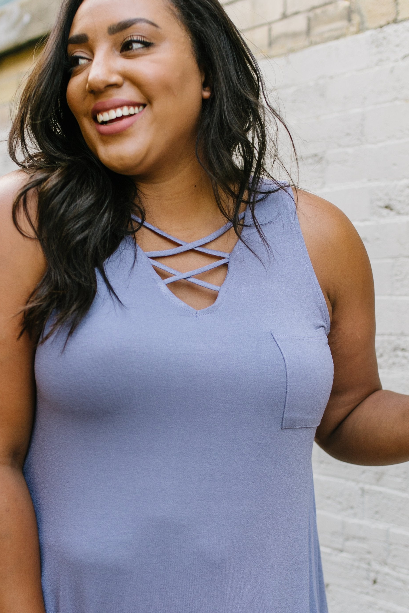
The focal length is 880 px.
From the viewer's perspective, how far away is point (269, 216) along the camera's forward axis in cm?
159

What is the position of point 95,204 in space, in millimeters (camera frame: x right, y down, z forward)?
(-181, -169, 1461)

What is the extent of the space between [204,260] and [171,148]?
21cm

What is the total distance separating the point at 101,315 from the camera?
1.33 meters

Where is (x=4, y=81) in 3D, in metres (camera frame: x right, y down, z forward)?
(-0.85, -0.95, 3.76)

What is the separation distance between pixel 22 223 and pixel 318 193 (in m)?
1.18

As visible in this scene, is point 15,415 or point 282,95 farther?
point 282,95

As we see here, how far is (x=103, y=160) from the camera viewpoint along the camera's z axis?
59.3 inches

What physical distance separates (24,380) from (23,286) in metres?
0.14

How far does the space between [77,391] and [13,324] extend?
5.7 inches

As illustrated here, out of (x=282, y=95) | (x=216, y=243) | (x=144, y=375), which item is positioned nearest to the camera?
(x=144, y=375)

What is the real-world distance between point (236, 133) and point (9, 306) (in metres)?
0.58

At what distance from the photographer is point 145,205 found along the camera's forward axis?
1.55 m

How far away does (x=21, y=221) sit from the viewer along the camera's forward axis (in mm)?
1372

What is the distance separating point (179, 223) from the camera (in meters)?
1.55

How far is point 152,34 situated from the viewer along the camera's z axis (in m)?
1.53

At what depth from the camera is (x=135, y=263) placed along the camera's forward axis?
4.61 ft

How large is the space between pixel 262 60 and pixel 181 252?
1.25m

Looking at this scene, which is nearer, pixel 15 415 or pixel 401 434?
pixel 15 415

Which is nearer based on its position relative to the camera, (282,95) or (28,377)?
(28,377)

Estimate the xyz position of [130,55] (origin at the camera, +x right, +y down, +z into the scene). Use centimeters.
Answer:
(-13, -43, 152)

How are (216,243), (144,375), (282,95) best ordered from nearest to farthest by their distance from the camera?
(144,375)
(216,243)
(282,95)

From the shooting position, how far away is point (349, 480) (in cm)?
233
